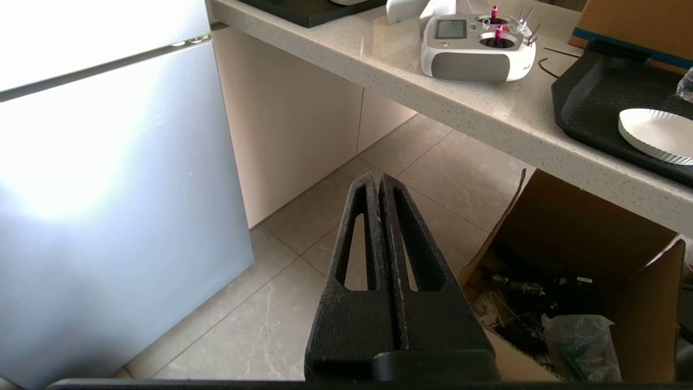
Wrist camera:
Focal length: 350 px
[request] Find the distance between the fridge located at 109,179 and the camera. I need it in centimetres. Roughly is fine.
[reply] Around 67 centimetres.
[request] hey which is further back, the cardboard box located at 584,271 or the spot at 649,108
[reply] My answer is the cardboard box located at 584,271.
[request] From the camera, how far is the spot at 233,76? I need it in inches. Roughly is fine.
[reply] Estimated at 34 inches.
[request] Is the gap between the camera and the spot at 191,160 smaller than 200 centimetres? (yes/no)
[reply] Yes.
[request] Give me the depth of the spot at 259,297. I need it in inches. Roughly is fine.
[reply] Estimated at 45 inches.
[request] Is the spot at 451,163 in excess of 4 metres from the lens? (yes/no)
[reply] No.
